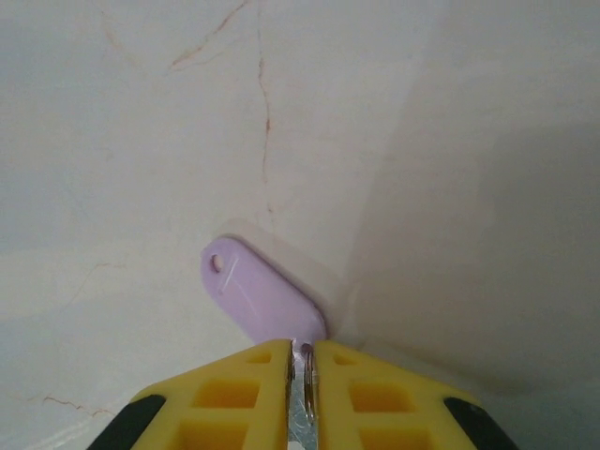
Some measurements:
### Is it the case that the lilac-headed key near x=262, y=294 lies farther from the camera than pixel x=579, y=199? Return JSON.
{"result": true}

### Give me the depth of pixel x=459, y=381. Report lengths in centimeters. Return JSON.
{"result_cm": 8.2}

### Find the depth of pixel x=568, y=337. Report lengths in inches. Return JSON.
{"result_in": 2.8}

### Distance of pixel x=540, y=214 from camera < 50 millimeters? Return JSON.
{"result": false}

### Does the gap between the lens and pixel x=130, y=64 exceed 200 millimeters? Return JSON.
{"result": false}

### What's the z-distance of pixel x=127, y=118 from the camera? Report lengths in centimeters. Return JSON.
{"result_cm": 13.5}

